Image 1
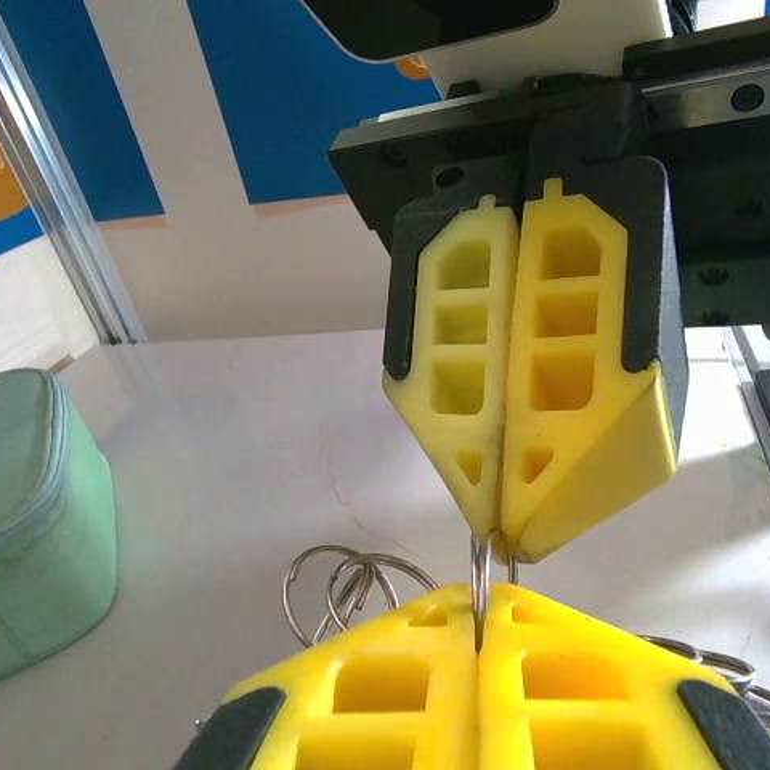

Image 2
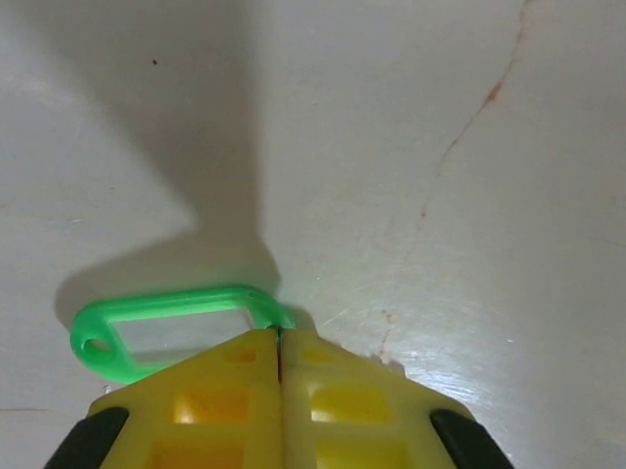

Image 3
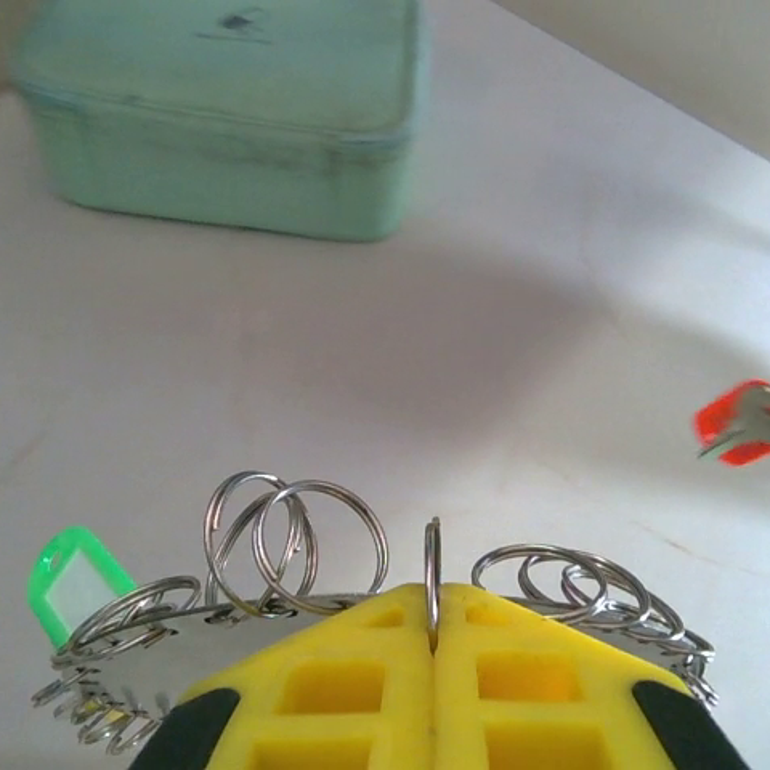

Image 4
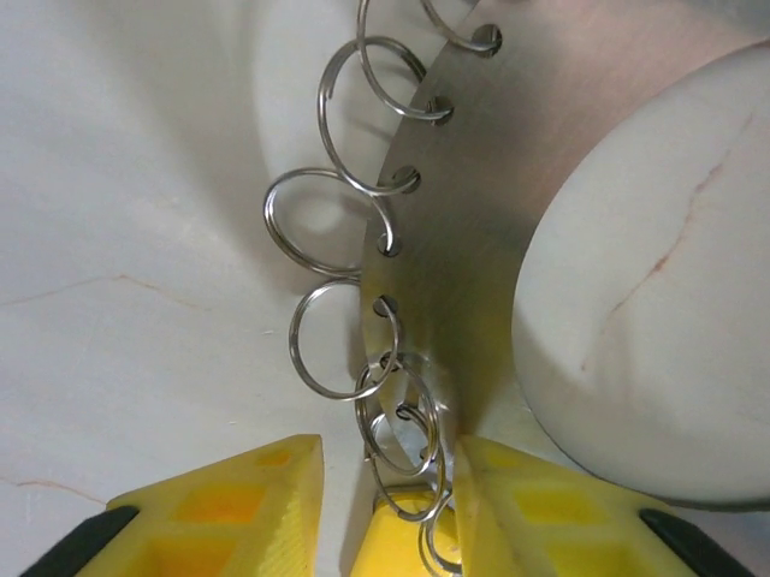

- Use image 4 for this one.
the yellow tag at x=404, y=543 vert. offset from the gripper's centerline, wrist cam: 0.028 metres down
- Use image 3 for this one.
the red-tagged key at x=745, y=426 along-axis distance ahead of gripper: 0.088 metres
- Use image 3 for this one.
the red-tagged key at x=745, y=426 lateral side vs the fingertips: right
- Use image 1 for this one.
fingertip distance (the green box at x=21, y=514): 0.340 metres
